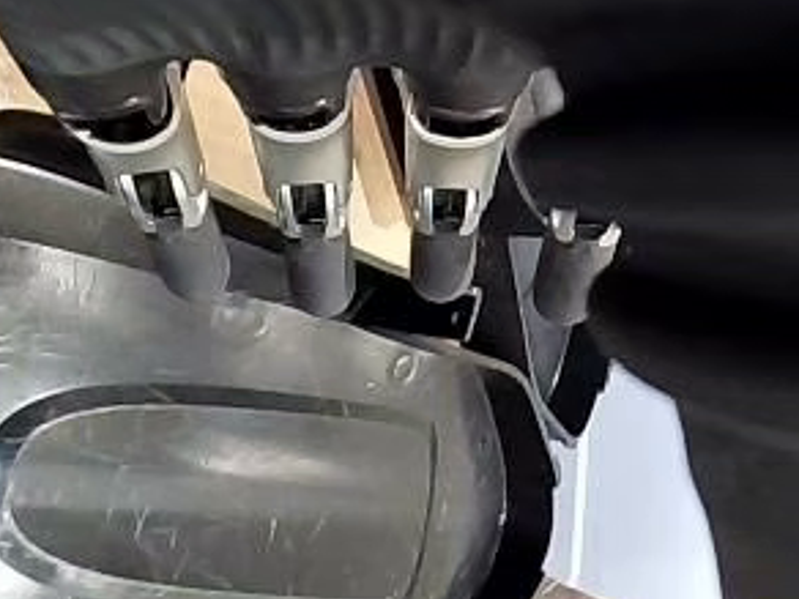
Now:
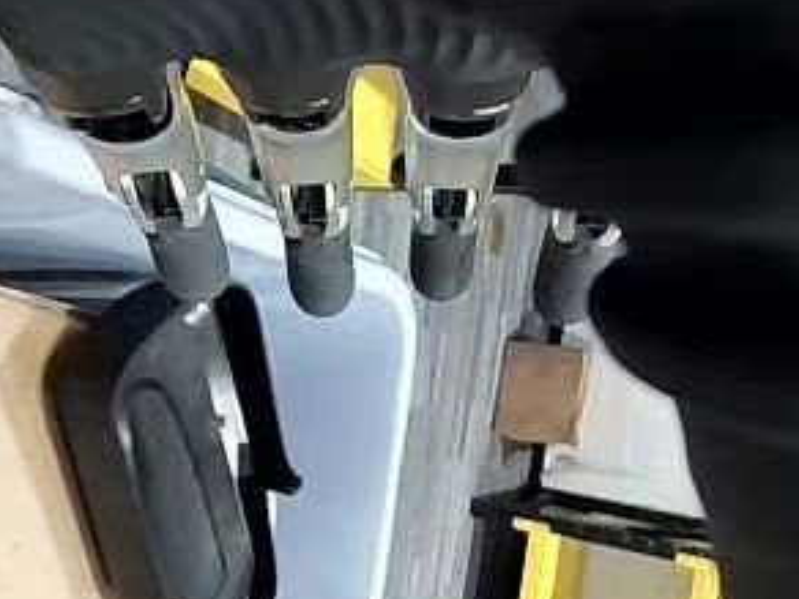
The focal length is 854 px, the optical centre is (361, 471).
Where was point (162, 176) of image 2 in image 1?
on the gripper
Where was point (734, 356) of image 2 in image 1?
on the gripper
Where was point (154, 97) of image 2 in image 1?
on the gripper
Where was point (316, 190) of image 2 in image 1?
on the gripper
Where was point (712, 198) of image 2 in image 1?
on the gripper
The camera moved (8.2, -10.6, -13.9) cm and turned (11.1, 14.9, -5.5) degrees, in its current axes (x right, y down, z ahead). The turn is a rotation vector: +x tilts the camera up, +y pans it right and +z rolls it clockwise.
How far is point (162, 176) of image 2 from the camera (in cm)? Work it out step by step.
Same point in image 1: it moves with the camera, so can't triangulate
Depth ≈ 14.2 cm
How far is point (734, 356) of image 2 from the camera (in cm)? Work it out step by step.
Same point in image 1: it moves with the camera, so can't triangulate
Depth ≈ 5.5 cm
